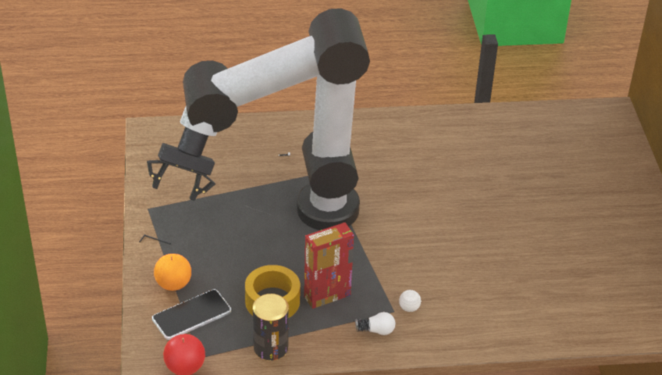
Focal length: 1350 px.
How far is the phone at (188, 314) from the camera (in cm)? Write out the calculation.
True span ≈ 14.1 cm
Edge pixels: (158, 328), (224, 300)
Span in the image = √((224 - 158)² + (328 - 300)²) = 72 px
Depth = focal length · true span / span in the image = 1350 · 14.1 / 72 = 264.4 cm
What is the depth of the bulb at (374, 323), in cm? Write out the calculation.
True span ≈ 7.5 cm
Edge pixels: (355, 323), (394, 323)
Span in the image = 394 - 355 = 39 px
Depth = focal length · true span / span in the image = 1350 · 7.5 / 39 = 259.6 cm
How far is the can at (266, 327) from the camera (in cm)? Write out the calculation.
True span ≈ 6.4 cm
Edge pixels: (253, 327), (287, 327)
Span in the image = 287 - 253 = 34 px
Depth = focal length · true span / span in the image = 1350 · 6.4 / 34 = 254.1 cm
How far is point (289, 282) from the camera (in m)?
2.657
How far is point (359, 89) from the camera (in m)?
4.378
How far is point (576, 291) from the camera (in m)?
2.711
